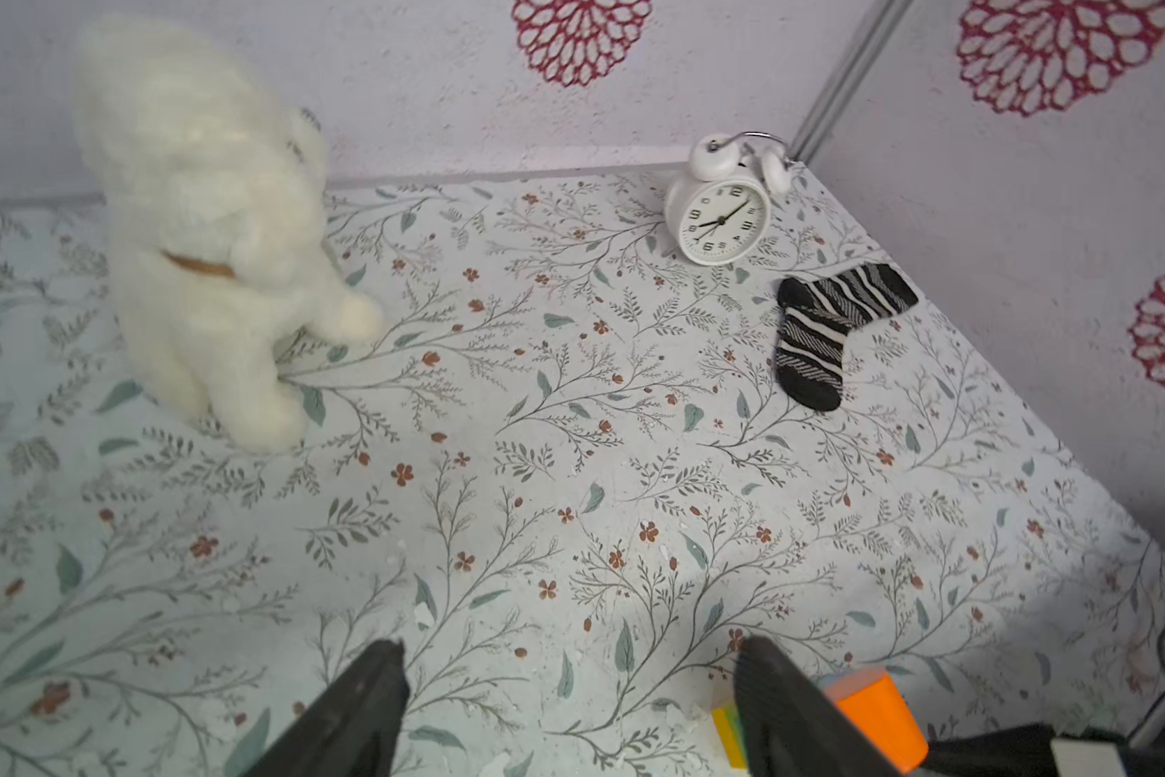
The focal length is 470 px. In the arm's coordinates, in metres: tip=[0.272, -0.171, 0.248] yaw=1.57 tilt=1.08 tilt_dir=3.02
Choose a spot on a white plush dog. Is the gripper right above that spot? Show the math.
White plush dog: at (208, 162)
Spot straight below the gripper: (494, 714)
Offset right in the image ≈ -0.165 m
Offset up in the image ≈ 0.196 m
Image right, in the arm's axes = (cos(yaw), sin(yaw)) = (cos(1.57), sin(1.57)) = (0.001, 1.000)
Image up, in the arm's axes = (-sin(yaw), cos(yaw)) = (-1.000, 0.001)
Move = offset right · image right + offset up · image up = -0.165 · (0.001, 1.000) + 0.196 · (-1.000, 0.001) = (-0.196, -0.165) m
Target = tip + move = (0.272, -0.171) + (-0.196, -0.165) = (0.076, -0.336) m
Distance to move = √((-0.196)² + (-0.165)²) = 0.256 m
Lined up (within 0.02 m)? 0.256 ≥ 0.02, so no
